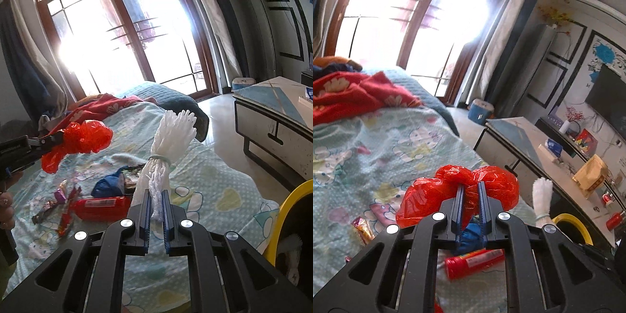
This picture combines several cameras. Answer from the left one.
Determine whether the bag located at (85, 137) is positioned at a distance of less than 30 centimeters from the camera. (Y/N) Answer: Y.
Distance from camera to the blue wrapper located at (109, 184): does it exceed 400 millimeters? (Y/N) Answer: N.
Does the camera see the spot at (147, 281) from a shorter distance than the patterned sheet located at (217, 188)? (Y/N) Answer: Y.
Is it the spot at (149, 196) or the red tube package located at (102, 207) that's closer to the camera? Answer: The spot at (149, 196), I think.
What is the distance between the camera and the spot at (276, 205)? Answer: Around 15.7 centimeters.
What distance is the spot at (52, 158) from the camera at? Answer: Roughly 18.2 centimeters from the viewpoint.
